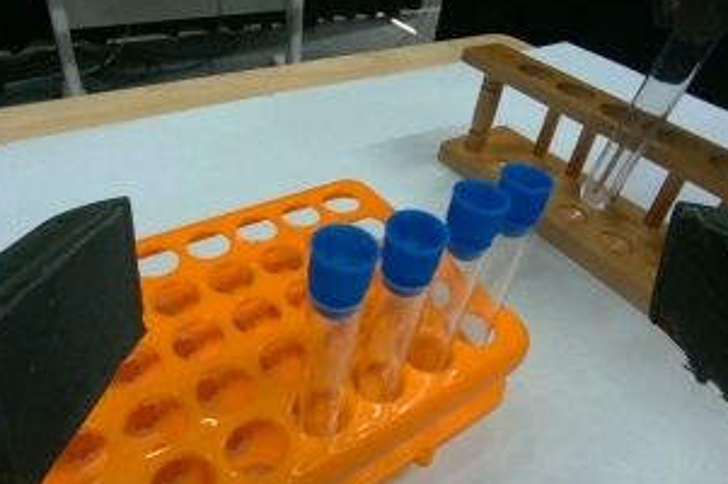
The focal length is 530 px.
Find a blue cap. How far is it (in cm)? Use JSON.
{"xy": [344, 245], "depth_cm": 12.6}
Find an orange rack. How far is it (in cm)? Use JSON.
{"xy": [189, 424], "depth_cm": 15.7}
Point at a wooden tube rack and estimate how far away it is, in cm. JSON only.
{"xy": [610, 240], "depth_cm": 30.6}
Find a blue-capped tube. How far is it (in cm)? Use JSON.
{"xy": [414, 228], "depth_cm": 13.7}
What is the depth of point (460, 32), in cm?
155.1
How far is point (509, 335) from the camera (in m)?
0.20
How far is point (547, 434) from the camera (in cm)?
21.8
